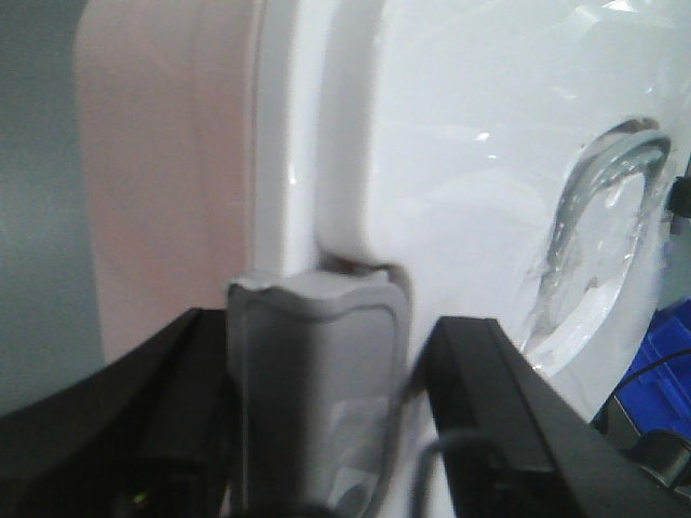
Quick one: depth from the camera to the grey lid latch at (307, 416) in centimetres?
9.3 cm

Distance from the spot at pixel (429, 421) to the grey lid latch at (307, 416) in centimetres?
4.0 cm

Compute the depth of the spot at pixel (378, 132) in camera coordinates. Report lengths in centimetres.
9.0 cm

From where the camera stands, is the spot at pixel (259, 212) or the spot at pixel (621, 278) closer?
the spot at pixel (259, 212)

